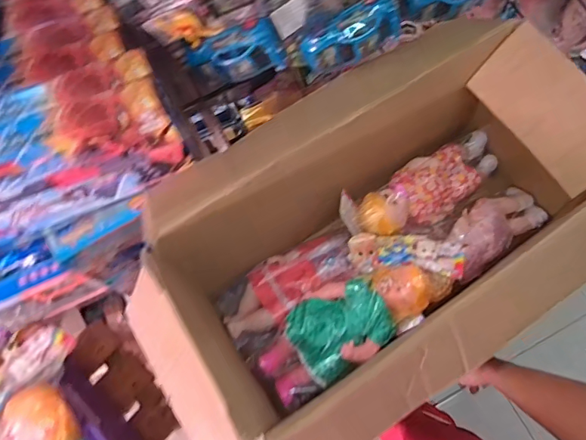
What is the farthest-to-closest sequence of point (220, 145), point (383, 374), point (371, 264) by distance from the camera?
point (220, 145), point (371, 264), point (383, 374)

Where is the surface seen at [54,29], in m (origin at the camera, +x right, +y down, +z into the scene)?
(-0.336, -0.271, 0.677)

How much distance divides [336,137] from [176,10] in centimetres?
34.9

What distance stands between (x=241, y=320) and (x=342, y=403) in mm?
311

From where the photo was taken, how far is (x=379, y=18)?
0.665 m

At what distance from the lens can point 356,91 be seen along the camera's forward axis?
78.0 centimetres

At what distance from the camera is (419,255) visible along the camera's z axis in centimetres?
78.0

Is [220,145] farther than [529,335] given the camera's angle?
No

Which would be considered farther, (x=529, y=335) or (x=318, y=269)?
(x=529, y=335)

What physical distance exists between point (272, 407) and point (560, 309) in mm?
1136

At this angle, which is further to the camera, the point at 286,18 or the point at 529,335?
the point at 529,335

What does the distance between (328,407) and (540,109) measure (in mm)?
535

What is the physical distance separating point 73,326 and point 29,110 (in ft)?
2.613

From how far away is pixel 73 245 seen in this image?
0.831 meters

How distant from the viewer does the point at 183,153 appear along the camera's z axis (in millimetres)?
753

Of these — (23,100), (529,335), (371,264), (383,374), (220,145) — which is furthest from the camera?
(529,335)

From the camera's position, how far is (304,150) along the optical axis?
31.93 inches

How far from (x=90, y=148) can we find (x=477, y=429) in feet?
4.237

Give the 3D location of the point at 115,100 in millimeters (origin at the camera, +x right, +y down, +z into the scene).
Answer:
(-240, -161, 642)

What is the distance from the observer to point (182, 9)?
655 millimetres

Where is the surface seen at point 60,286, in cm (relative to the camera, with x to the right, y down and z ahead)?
(-47.0, 13.6, 97.1)

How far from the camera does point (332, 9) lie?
66.6 cm

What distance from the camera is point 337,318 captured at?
2.451 ft
